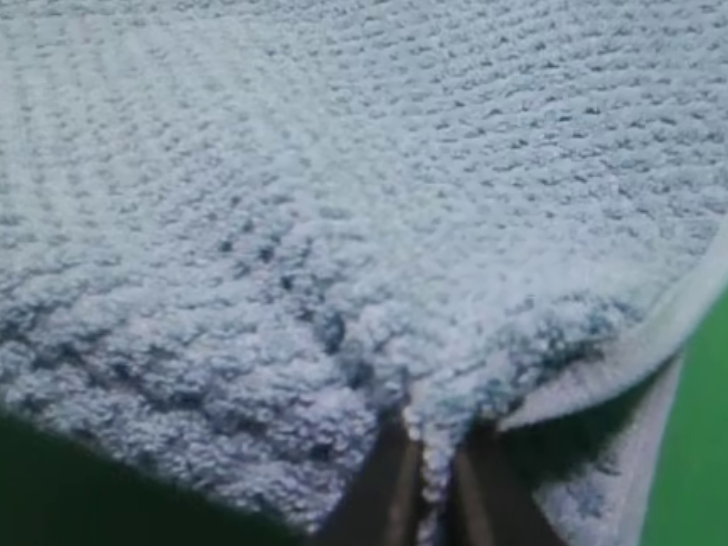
100 millimeters — is the surface at <693, 533> closer than that to the camera? Reply YES or NO.
NO.
Distance between the surface at <523, 540> and the surface at <678, 481> please
In millimetres, please.
173
How distant is the surface at <722, 469> from the surface at <410, 455>? In millimetres, please.
165
Distance of the surface at <688, 524> from the lens? In millimetres, please.
235
At what distance from the camera does the surface at <722, 469> appear? In millimetres, please.
235
How far off is the surface at <482, 521> from whoever took this picture? In millimetres, please.
90
Say whether the surface at <523, 540> sits closer to the lens than the surface at <678, 481> does. Reply YES or NO.
YES.
